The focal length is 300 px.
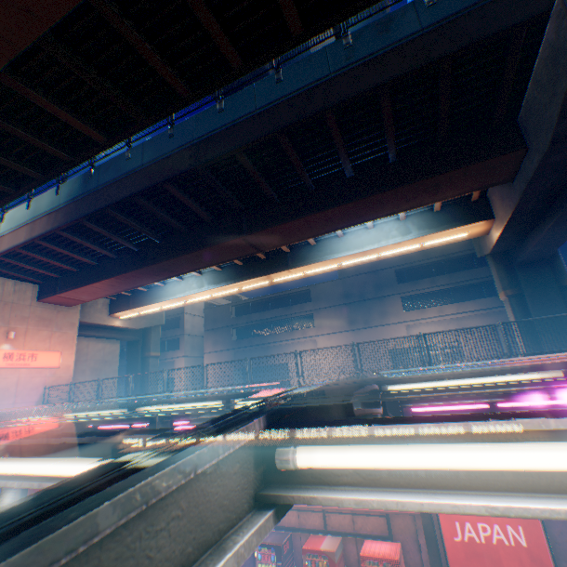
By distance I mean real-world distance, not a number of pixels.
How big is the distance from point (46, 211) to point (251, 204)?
419 inches

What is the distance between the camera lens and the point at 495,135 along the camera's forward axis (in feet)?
34.6

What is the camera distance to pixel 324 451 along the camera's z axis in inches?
45.7

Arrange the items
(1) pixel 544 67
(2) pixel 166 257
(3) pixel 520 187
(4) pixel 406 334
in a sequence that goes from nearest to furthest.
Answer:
(1) pixel 544 67
(3) pixel 520 187
(2) pixel 166 257
(4) pixel 406 334

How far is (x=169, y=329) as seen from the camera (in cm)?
4270

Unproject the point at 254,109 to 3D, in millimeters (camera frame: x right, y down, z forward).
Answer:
(-1069, -6356, 10932)

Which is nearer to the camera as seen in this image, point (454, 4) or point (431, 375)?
point (431, 375)

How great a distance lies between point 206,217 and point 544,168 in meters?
13.3

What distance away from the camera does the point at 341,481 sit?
117 centimetres

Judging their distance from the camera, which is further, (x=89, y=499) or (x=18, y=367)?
(x=18, y=367)

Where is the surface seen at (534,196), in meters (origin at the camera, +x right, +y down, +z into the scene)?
(9.73, -3.37, 11.46)

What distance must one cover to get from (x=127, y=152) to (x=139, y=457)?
15695 mm

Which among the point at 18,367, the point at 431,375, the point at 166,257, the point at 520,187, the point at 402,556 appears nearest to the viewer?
the point at 431,375

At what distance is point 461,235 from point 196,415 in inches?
616

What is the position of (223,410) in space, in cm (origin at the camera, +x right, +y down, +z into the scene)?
(-109, 231, 540)

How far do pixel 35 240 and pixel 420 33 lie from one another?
61.8 ft

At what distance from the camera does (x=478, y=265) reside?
96.2ft

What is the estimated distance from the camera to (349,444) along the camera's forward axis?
1.16 meters

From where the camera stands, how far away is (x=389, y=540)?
30.7ft

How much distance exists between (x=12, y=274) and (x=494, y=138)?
27.0 m

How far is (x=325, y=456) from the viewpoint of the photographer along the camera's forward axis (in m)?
1.15

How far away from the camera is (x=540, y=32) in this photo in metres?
8.28

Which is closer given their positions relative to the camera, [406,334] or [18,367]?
[18,367]
